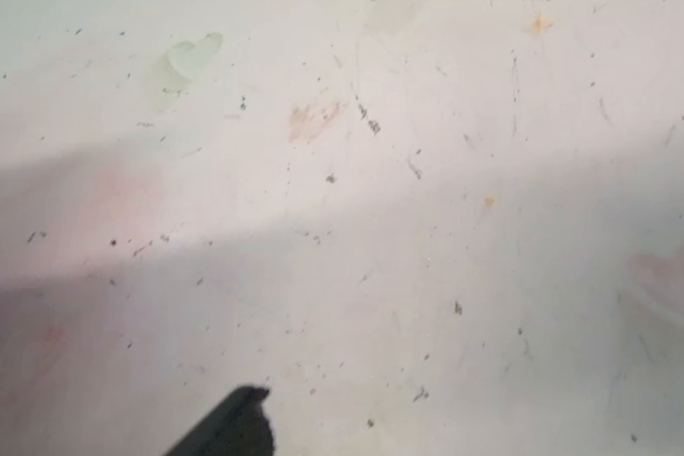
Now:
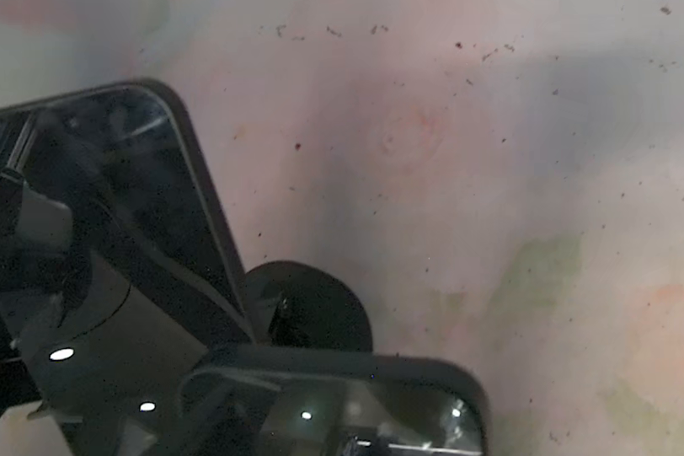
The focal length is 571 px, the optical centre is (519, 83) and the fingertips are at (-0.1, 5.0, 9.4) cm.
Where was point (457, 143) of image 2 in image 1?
[77, 356]
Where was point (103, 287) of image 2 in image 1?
out of view
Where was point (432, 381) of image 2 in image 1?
out of view
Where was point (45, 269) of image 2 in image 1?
out of view
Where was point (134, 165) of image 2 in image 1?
out of view
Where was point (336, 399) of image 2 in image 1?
out of view
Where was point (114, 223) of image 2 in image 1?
out of view
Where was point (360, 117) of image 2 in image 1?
out of view
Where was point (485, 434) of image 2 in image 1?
out of view
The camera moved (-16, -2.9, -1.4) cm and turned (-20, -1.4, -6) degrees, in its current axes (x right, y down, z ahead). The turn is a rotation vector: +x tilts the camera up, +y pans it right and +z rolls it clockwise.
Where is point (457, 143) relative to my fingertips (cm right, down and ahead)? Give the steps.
Same point in image 1: (77, 356)
Lens distortion: small
With the camera's turn undone = (77, 356) rotated by (20, 1.4, 6) degrees = (120, 95)
Shift in x = 120 - 457 = -337 px
Pixels from centre = 120 - 519 = -399 px
Depth = (focal length * move right - pixels from centre * move ahead) / shift = (571 * (-16) - (-399) * (-1.4)) / (-337) = (-9136 - 558.6) / (-337) = -9694.6 / (-337) = 28.8 cm
Right of the camera: about -3.1 cm
Down from the camera: about 2.8 cm
Offset = (right, down, depth) - fingertips = (-3.1, 2.8, 28.8) - (-0.1, 5.0, 9.4) = (-3.0, -2.2, 19.4) cm
Would the fingertips close on that exact spot? no
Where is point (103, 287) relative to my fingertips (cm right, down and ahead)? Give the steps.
Same point in image 1: out of view, so can't triangulate
Depth by eye: about 17.1 cm
Right of the camera: about -12.6 cm
Down from the camera: about 5.7 cm
Offset = (right, down, depth) - fingertips = (-12.6, 5.7, 17.1) - (-0.1, 5.0, 9.4) = (-12.5, 0.7, 7.7) cm
Would the fingertips close on that exact spot? no
